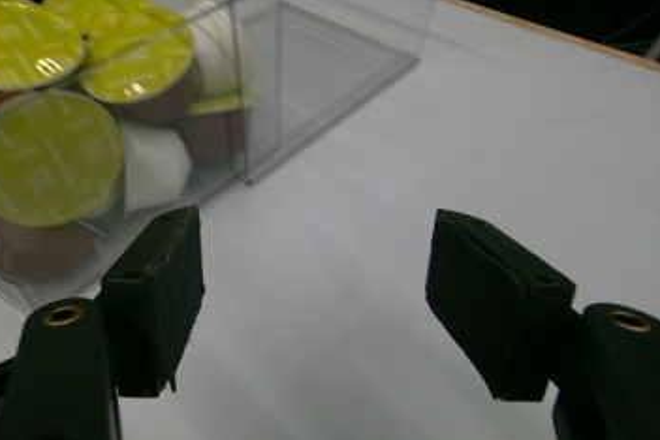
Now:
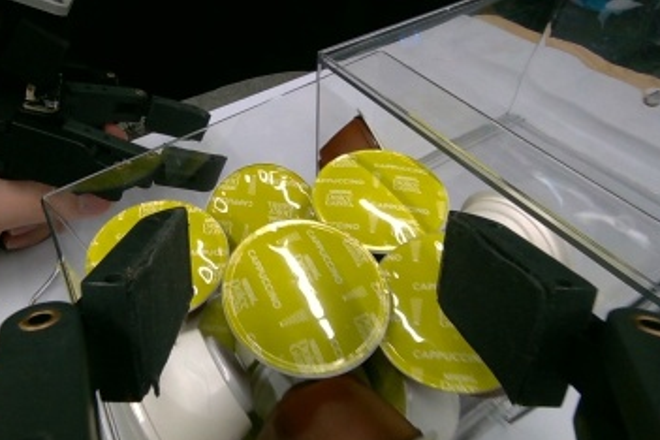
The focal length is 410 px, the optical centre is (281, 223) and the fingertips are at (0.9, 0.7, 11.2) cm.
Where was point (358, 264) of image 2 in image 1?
[59, 31]
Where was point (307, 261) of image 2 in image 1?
[13, 28]
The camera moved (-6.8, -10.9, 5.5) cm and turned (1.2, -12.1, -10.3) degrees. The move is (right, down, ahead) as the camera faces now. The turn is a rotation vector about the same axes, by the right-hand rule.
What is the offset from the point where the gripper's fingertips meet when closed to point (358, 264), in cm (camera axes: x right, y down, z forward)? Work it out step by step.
In image 1: (59, 31)
Lens distortion: small
With the camera's turn undone = (59, 31) rotated by (-1.2, 12.1, 10.3) degrees = (195, 29)
Shift in y = 29 - 264 = -235 px
Pixels from centre = 29 - 223 = -194 px
Depth = (focal length × move down - pixels from centre × move ahead) / shift = (410 × (-10.9) - (-194) × 5.5) / (-235) = (-4469 - (-1067)) / (-235) = -3402 / (-235) = 14.5 cm
Right of the camera = (x - centre x) × depth / focal length = (358 - 281) × 14.5 / 410 = 2.7 cm
Down from the camera = (y - centre y) × depth / focal length = (264 - 223) × 14.5 / 410 = 1.4 cm
Offset = (right, down, depth) - fingertips = (2.7, 1.4, 14.5) - (0.9, 0.7, 11.2) = (1.8, 0.7, 3.3) cm
Is that point where the fingertips would close? no
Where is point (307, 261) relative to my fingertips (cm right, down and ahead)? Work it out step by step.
In image 1: (13, 28)
Lens distortion: small
With the camera's turn undone = (13, 28) rotated by (-1.2, 12.1, 10.3) degrees = (157, 24)
Shift in y = 24 - 261 = -237 px
Pixels from centre = 24 - 223 = -199 px
Depth = (focal length × move down - pixels from centre × move ahead) / shift = (410 × (-10.9) - (-199) × 5.5) / (-237) = (-4469 - (-1094.5)) / (-237) = -3374.5 / (-237) = 14.2 cm
Right of the camera = (x - centre x) × depth / focal length = (307 - 281) × 14.2 / 410 = 0.9 cm
Down from the camera = (y - centre y) × depth / focal length = (261 - 223) × 14.2 / 410 = 1.3 cm
Offset = (right, down, depth) - fingertips = (0.9, 1.3, 14.2) - (0.9, 0.7, 11.2) = (0.0, 0.6, 3.0) cm
Is that point where the fingertips would close? no
